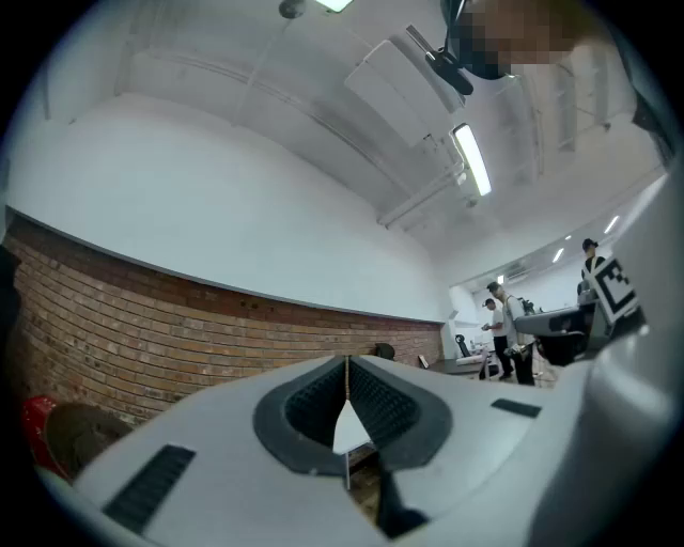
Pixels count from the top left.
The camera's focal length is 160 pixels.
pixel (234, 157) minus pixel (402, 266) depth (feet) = -4
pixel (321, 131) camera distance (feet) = 5
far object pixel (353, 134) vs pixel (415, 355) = pixel (415, 355)
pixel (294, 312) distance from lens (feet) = 4
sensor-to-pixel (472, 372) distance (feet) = 4
